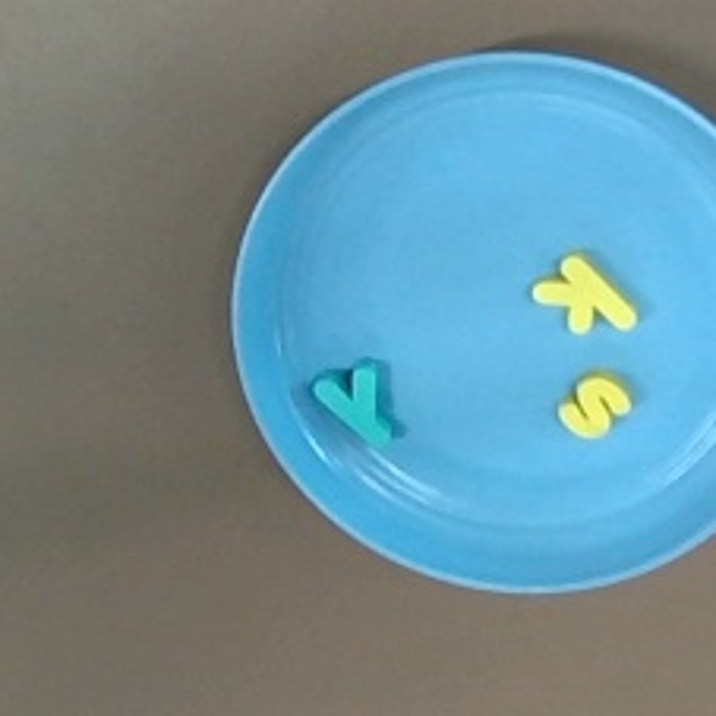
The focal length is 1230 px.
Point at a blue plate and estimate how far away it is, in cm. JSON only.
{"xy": [424, 395], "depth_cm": 45.4}
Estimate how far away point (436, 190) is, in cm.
41.8
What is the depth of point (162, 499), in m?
0.487
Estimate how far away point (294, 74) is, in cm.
41.1
